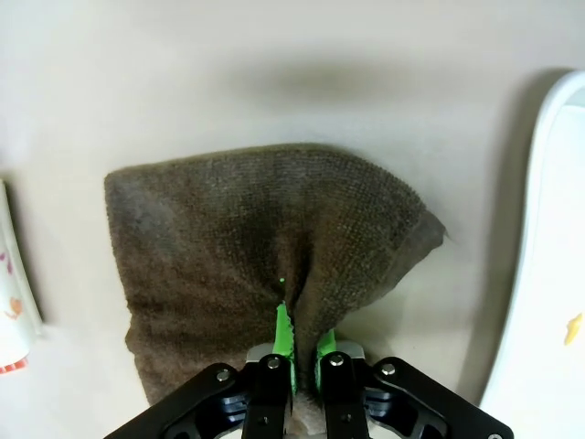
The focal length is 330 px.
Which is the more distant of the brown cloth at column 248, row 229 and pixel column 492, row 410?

Of the brown cloth at column 248, row 229 and pixel column 492, row 410, the camera is farther from pixel column 492, row 410.

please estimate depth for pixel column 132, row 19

The camera is separated from pixel column 132, row 19 by 124 mm.

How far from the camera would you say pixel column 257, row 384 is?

The depth at pixel column 257, row 384 is 91 mm.

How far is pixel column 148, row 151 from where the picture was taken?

From where the picture was taken, pixel column 148, row 151 is about 142 mm away.

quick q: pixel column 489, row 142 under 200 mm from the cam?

yes

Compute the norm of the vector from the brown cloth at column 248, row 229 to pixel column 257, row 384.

The distance from the brown cloth at column 248, row 229 to pixel column 257, row 384 is 60 mm.

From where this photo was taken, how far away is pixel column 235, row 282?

In camera coordinates, pixel column 235, row 282 has a depth of 134 mm.

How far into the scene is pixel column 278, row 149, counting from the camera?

The distance between the lens and pixel column 278, row 149 is 132 mm.

